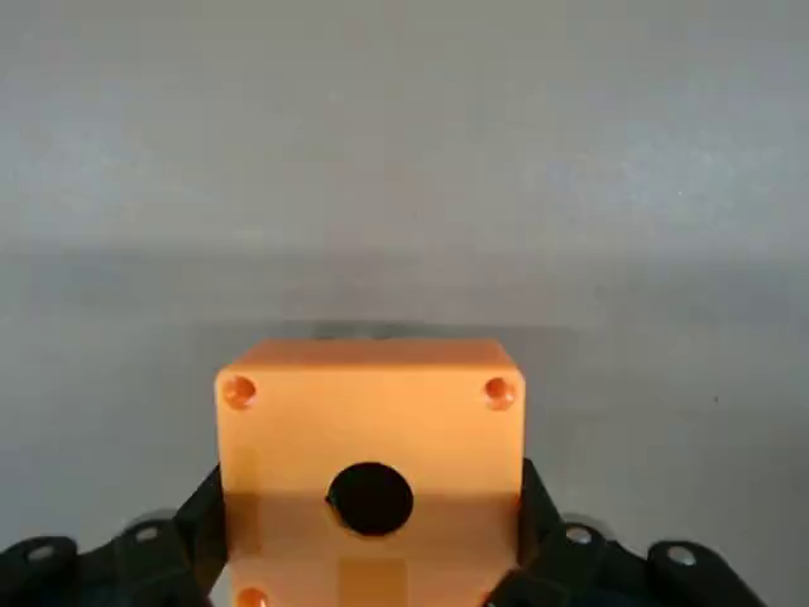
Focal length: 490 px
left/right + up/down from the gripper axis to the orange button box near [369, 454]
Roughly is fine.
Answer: Left 0 centimetres / up 2 centimetres
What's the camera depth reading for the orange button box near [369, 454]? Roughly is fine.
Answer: 12 centimetres
